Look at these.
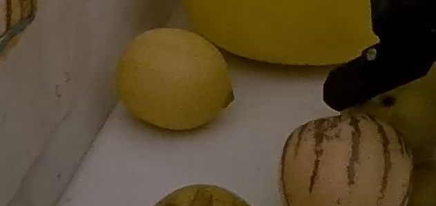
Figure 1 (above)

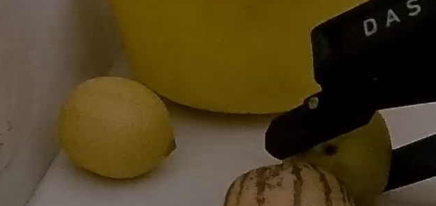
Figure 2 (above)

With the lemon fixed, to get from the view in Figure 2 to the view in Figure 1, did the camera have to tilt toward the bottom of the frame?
yes

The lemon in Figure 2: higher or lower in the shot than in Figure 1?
lower

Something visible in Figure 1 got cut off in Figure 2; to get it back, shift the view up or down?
down

